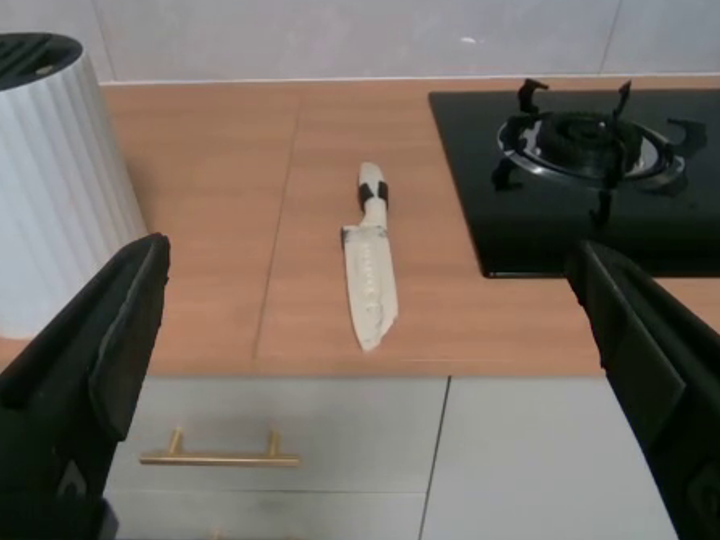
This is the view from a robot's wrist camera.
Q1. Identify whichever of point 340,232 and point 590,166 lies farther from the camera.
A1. point 590,166

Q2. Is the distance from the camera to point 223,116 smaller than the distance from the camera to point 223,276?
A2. no

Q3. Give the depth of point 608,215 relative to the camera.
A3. about 0.537 m

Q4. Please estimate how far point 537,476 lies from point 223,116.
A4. about 0.576 m

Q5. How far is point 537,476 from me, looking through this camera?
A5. about 0.519 m

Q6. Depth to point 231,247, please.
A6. about 0.487 m

